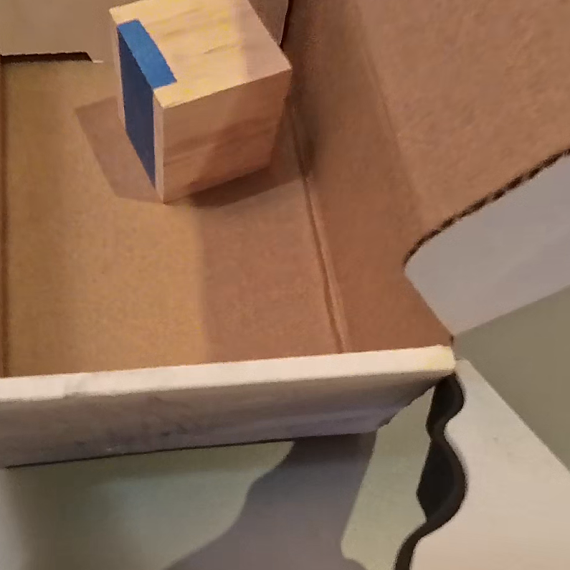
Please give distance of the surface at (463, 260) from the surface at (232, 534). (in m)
The vector from the surface at (463, 260) to the surface at (232, 534) has a length of 0.089 m.
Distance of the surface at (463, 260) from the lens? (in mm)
Looking through the camera, the surface at (463, 260) is about 115 mm away.
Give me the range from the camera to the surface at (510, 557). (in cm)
The estimated depth of the surface at (510, 557) from the camera is 7.6 cm.
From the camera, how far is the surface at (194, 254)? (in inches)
Seen from the camera, the surface at (194, 254) lies at a depth of 7.3 in.
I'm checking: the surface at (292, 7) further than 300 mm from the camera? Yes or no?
No
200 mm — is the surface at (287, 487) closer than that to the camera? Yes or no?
Yes
